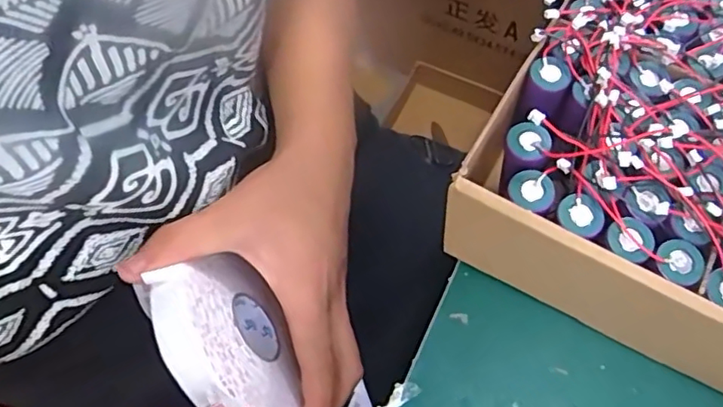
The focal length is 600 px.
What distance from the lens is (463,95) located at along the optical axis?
1.18 m

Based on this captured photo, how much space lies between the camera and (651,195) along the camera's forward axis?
211mm

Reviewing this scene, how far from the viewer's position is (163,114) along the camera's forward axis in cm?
32.5

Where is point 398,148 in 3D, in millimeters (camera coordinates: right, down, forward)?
(31, -42, 463)

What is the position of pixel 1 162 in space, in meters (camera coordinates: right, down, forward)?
(-0.125, -0.015, 0.238)

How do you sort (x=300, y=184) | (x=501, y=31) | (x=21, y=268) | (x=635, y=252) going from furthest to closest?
1. (x=501, y=31)
2. (x=300, y=184)
3. (x=21, y=268)
4. (x=635, y=252)

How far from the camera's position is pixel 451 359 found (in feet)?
0.86

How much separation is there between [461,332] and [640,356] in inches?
3.19

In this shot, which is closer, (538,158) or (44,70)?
(538,158)

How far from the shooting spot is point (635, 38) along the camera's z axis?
23.9 cm

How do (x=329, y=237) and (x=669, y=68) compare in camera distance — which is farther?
(x=329, y=237)

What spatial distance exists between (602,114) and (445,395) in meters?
0.14

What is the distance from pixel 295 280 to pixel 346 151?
0.09m

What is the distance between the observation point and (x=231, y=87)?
370 millimetres

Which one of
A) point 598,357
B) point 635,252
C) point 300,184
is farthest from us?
point 300,184

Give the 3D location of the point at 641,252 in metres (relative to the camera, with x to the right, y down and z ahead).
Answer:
(0.101, 0.017, 0.203)

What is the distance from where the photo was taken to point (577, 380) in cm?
25.4

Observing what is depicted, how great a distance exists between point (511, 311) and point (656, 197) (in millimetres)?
88

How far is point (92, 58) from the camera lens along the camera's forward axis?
10.54 inches

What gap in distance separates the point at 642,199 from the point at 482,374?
10.3 cm

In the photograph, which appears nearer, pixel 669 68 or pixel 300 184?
pixel 669 68

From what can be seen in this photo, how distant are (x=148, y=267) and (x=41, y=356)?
10.1 cm

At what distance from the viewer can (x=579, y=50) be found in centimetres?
23.9
